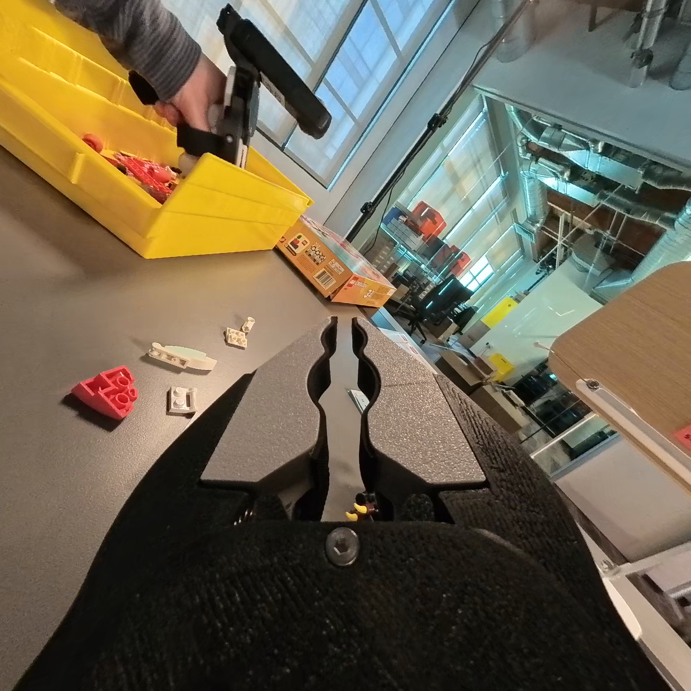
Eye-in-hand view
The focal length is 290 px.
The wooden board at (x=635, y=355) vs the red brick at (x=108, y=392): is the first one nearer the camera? no
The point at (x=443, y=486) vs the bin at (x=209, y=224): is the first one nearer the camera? yes
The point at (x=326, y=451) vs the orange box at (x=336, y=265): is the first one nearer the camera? yes
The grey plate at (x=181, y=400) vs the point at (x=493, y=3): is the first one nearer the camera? yes
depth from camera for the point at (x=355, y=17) 242.8 centimeters
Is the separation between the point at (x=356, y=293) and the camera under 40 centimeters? no
